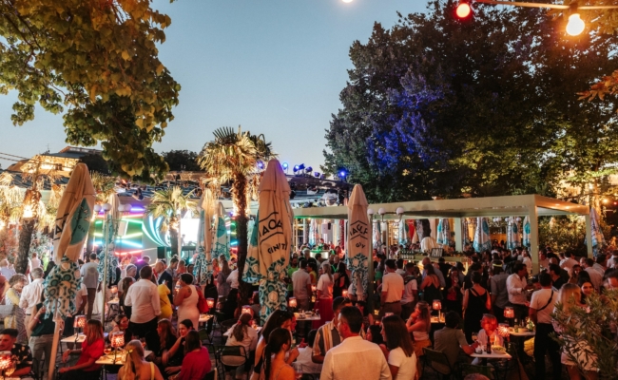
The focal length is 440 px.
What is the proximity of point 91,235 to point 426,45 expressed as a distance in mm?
16796

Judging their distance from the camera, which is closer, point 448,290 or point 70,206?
point 70,206

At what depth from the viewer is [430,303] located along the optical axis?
9.24m

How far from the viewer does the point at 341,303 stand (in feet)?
20.0

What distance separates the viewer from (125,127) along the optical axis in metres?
5.79

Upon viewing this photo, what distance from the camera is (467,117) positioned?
20.1 m

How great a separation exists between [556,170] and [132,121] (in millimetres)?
23139

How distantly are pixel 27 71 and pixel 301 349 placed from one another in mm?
5588

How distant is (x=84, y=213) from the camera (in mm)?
6605

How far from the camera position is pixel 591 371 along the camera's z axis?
4.46 m

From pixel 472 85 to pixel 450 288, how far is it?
13731mm

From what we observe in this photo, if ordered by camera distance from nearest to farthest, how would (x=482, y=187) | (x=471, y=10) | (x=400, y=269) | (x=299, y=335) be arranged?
(x=471, y=10) → (x=299, y=335) → (x=400, y=269) → (x=482, y=187)

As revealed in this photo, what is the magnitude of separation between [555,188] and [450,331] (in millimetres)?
23956

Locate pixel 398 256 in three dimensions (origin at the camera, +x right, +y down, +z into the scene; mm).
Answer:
(3605, 2651, 17703)

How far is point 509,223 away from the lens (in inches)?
886

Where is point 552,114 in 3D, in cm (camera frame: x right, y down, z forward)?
(1174, -364, 2123)

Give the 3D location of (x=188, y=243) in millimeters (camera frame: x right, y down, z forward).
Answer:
(-6112, 2730, 22422)

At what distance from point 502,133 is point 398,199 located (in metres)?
5.80

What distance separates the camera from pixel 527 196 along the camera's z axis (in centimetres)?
1116

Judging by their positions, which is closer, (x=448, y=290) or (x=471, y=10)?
(x=471, y=10)

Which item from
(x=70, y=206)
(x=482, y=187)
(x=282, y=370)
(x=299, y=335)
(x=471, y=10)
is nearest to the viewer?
(x=282, y=370)

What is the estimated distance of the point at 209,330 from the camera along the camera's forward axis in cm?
1007

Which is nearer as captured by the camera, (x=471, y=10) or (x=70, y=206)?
(x=471, y=10)
